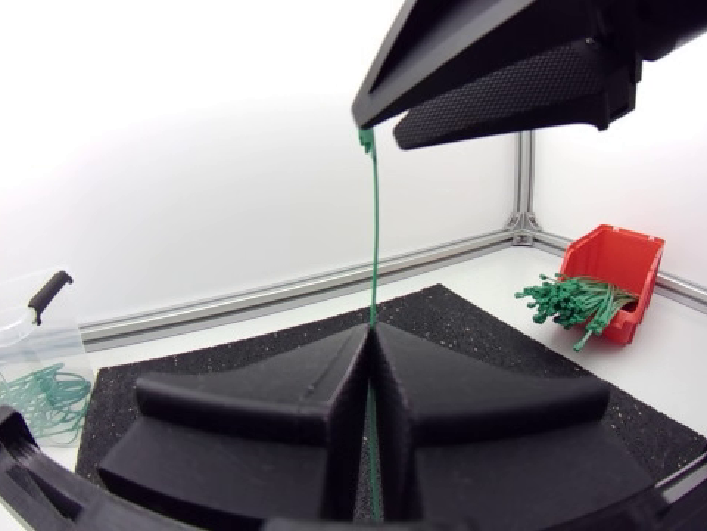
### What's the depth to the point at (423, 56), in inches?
It's 2.9 inches away.

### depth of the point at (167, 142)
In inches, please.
Around 17.7 inches.

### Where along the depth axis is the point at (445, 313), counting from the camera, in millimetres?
The camera is 507 millimetres from the point at (445, 313).

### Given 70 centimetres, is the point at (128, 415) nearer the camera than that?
Yes

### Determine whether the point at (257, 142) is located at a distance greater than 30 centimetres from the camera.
Yes

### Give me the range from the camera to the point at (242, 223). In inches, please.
Looks like 21.6 inches.

